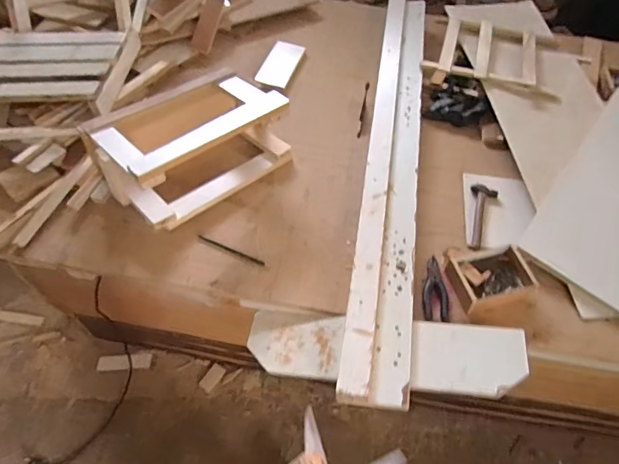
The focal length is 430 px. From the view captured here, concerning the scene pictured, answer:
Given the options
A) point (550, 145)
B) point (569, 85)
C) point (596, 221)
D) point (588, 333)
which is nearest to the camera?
point (588, 333)

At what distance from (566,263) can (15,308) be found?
182.6 centimetres

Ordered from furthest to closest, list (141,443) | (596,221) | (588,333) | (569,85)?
(141,443), (569,85), (596,221), (588,333)

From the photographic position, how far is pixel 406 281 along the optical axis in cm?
80.9

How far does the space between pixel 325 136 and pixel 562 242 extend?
0.616 m

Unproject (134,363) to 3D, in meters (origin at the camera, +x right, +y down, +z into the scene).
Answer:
(-0.574, 0.437, 1.468)

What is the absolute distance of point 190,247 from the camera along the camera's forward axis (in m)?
0.890

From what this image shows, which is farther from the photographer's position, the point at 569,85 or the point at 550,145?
the point at 569,85

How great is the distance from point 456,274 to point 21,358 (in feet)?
4.853

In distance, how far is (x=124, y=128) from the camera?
0.929 metres

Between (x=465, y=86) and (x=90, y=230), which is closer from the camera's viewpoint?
(x=90, y=230)

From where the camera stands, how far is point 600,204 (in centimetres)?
90.2

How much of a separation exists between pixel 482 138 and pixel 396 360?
65.8cm

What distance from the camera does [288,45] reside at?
127.6 centimetres

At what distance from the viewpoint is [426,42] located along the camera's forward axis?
130.5 centimetres

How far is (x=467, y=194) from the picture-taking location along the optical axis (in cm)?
98.4

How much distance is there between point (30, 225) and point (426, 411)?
46.93 inches

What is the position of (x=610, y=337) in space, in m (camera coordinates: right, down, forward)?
(0.578, 0.201, 0.783)

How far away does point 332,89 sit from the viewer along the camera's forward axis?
48.47 inches

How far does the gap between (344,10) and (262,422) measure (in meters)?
1.404

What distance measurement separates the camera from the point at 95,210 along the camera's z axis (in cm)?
92.5

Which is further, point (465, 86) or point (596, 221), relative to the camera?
point (465, 86)

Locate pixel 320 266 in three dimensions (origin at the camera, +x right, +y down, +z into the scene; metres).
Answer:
(0.023, 0.070, 0.870)
